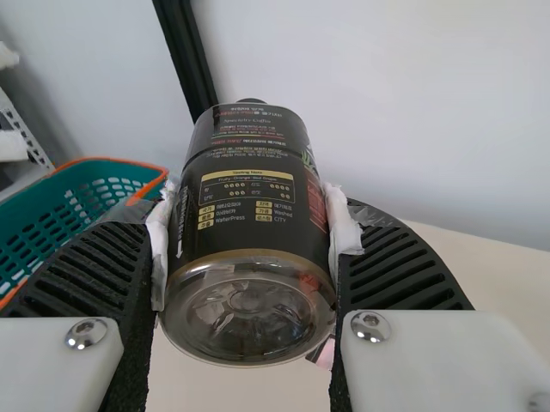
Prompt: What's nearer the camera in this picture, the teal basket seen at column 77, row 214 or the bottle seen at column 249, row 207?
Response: the bottle

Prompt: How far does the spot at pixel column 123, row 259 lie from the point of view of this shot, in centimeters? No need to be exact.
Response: 9cm

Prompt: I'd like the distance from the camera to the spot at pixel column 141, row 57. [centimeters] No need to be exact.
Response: 63cm

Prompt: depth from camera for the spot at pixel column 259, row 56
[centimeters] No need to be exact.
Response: 50cm

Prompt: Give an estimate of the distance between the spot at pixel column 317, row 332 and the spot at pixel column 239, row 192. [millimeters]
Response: 50mm

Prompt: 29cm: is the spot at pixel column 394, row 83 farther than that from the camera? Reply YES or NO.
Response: YES

